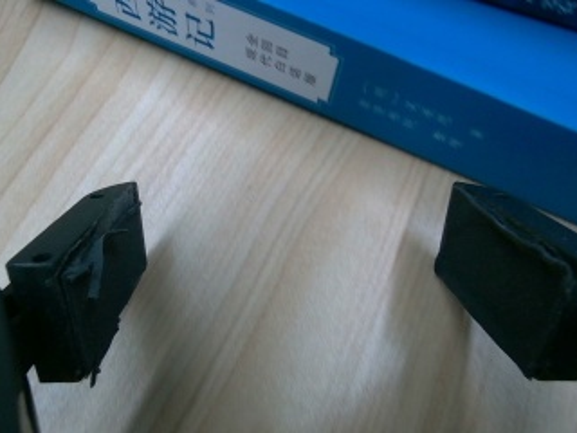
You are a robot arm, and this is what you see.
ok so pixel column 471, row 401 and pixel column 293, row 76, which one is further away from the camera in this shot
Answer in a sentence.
Pixel column 293, row 76 is further.
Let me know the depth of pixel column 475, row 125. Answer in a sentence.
Its depth is about 98 millimeters.
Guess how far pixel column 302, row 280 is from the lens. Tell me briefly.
Depth: 100 millimeters.
